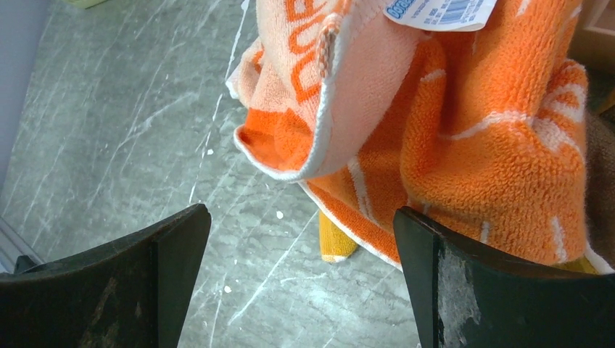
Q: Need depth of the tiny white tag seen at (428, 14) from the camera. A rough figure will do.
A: 11 cm
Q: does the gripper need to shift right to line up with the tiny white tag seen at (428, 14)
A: yes
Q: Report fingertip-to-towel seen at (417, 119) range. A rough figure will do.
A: 7 cm
